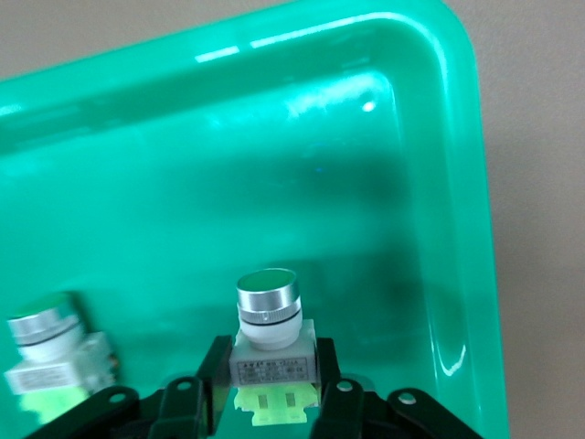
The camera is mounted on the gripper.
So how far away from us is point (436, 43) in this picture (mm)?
Approximately 129 mm.

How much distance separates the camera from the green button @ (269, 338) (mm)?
Approximately 149 mm.

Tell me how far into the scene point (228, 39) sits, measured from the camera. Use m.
Approximately 0.132 m.

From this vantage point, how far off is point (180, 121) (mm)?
Approximately 169 mm.

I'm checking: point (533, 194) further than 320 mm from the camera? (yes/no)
No.

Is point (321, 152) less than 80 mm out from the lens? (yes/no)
No.

